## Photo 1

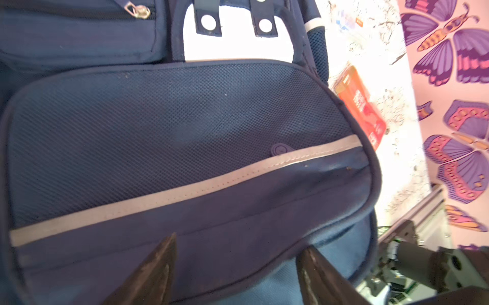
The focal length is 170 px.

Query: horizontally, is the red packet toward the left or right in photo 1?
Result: right
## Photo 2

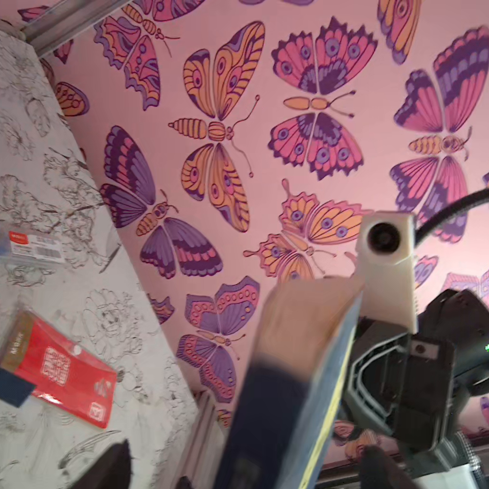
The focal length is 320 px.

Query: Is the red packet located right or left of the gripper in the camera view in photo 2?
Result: left
